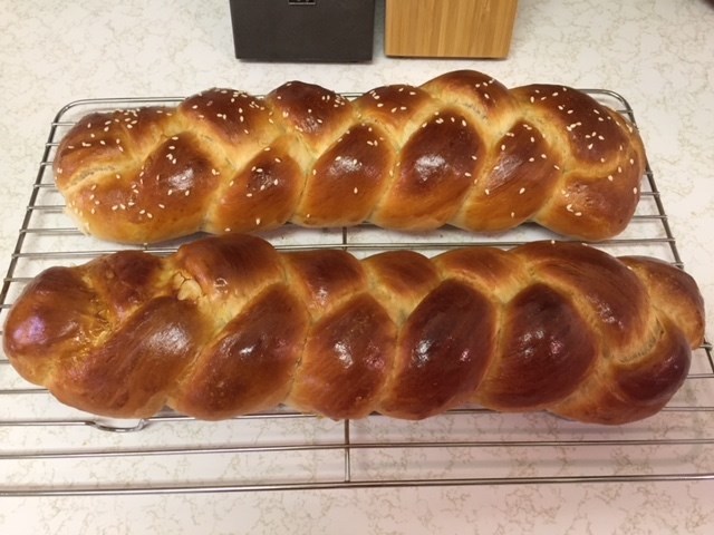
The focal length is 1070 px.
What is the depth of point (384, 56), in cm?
77.3
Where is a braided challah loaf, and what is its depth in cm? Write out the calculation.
Location: (357, 159)
Edge pixels: (54, 168), (643, 155)
Span in the image = sqrt((643 - 54)^2 + (168 - 155)^2) = 589 px
Real span ≈ 35.5 cm
Depth = focal length * real span / span in the image = 1070 * 35.5 / 589 = 64.5 cm
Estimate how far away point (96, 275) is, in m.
0.579
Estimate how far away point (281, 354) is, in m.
0.560
